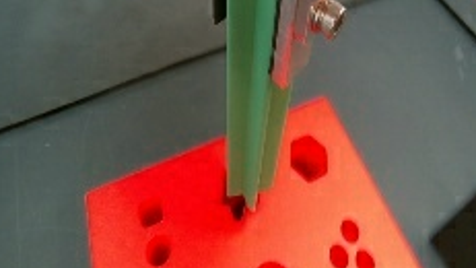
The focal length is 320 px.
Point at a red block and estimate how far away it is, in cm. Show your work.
Position in the image: (167, 252)
Edges: (89, 229), (398, 229)
Apparent span = 398 - 89 = 309 px
Actual span: about 24.3 cm
Depth = focal length * actual span / apparent span = 320 * 24.3 / 309 = 25.2 cm
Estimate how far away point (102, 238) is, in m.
0.242
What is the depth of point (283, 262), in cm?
24.2
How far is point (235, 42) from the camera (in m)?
0.143
